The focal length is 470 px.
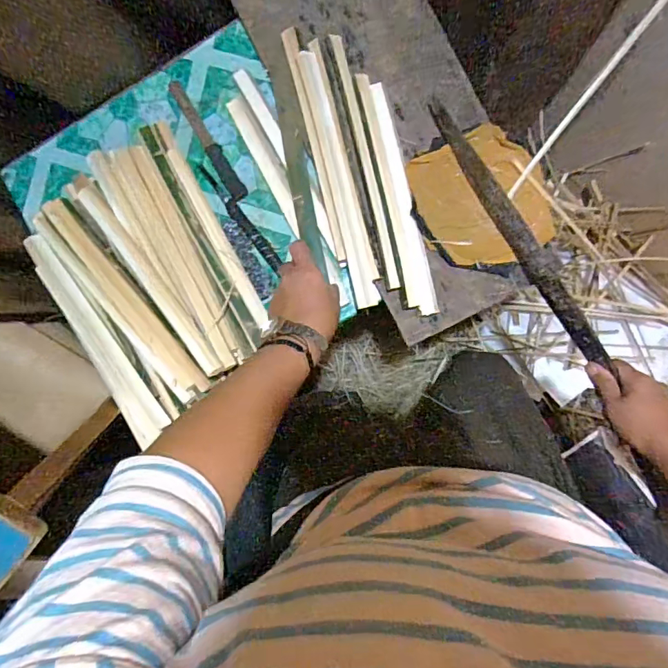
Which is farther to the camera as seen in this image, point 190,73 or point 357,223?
point 190,73

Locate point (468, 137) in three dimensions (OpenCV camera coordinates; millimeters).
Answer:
(158, -232, 556)

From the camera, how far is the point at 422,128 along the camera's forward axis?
0.580 meters

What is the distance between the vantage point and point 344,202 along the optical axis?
0.557 m

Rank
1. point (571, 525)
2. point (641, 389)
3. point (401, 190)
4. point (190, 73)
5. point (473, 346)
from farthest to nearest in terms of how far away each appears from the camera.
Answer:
point (473, 346) → point (190, 73) → point (401, 190) → point (641, 389) → point (571, 525)

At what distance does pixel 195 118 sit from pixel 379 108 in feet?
0.802

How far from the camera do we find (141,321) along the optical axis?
56.0 centimetres

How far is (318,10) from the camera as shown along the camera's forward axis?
585 millimetres

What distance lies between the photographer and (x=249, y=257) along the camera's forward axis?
60.3cm

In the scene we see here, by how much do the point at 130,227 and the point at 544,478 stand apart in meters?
0.547

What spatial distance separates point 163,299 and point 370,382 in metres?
0.552

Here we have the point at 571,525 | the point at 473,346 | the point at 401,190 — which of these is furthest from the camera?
the point at 473,346

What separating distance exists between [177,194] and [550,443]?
52.3cm

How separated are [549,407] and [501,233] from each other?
48.3cm

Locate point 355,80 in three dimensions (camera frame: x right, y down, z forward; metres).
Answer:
(0.026, -0.307, 0.570)

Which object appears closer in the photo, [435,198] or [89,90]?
[435,198]

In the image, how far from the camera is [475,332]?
913 millimetres

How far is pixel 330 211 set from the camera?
569 millimetres

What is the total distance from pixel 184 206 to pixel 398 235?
262 millimetres

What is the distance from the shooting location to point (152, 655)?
8.28 inches

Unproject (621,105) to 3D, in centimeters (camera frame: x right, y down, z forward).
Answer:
(40.1, -31.9, 65.6)

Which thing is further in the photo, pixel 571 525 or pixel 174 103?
pixel 174 103

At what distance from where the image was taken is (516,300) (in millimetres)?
878
